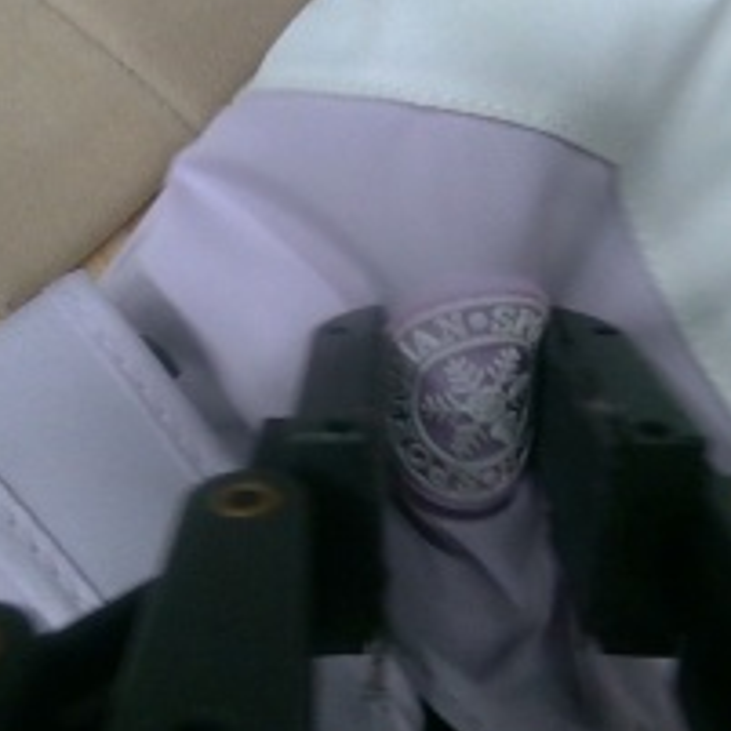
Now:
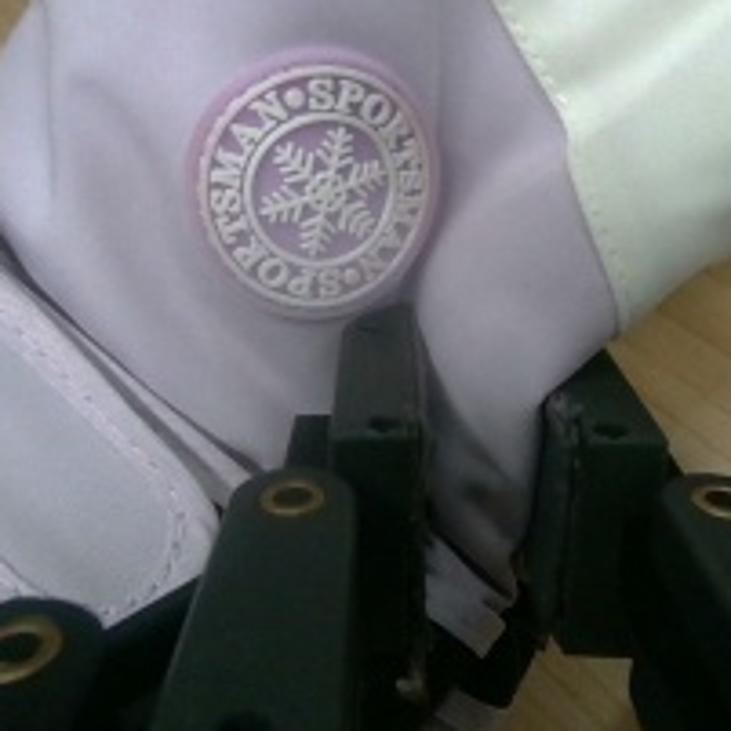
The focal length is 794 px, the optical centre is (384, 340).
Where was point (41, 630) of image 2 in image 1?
on the gripper
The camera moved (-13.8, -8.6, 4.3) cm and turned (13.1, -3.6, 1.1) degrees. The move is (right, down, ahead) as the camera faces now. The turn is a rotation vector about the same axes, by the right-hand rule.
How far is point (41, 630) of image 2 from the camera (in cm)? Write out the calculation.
Same point in image 1: it moves with the camera, so can't triangulate
Depth ≈ 5.3 cm
